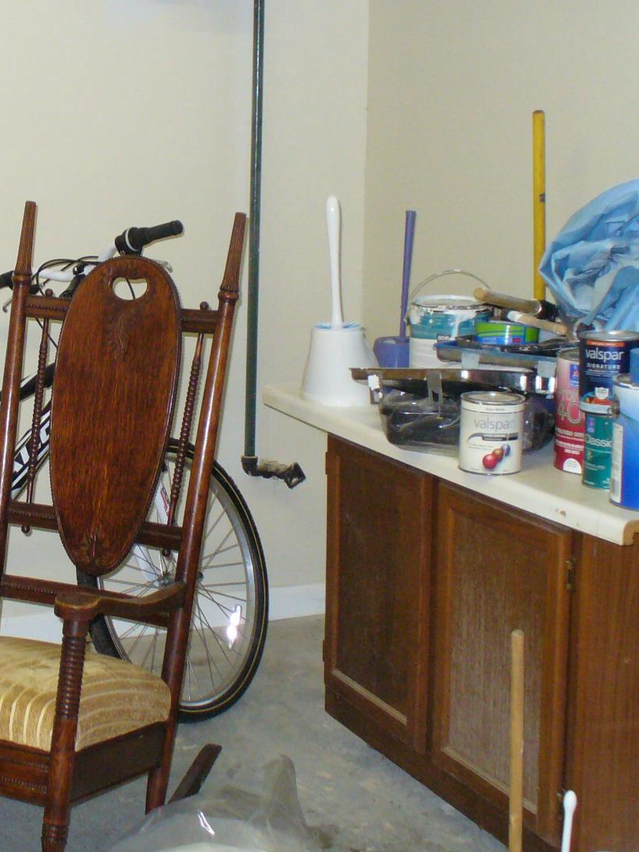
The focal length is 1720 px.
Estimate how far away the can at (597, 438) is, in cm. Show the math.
Edge pixels: (598, 388), (598, 488)
Real size ≈ 17.1 cm
Apparent size = 488 − 388 = 100 px
Depth = focal length × real size / apparent size = 1720 × 17.1 / 100 = 294.1 cm
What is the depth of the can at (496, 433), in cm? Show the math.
Edge pixels: (492, 390), (492, 475)
Real size ≈ 14.8 cm
Apparent size = 475 − 390 = 85 px
Depth = focal length × real size / apparent size = 1720 × 14.8 / 85 = 299.5 cm
